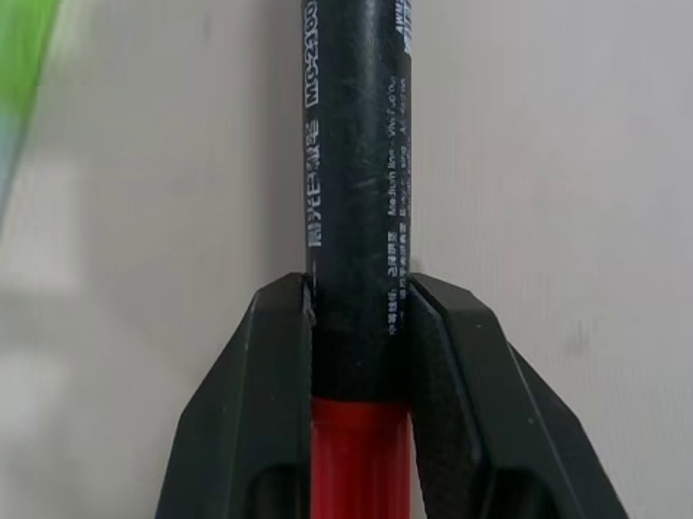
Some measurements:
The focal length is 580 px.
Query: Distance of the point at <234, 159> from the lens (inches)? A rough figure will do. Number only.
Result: 4
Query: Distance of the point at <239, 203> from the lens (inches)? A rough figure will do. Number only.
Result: 4
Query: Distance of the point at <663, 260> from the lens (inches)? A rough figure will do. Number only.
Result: 4
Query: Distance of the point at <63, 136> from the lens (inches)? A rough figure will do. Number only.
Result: 5
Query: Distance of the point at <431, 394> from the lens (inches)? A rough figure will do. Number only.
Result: 3
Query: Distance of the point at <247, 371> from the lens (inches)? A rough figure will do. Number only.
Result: 3
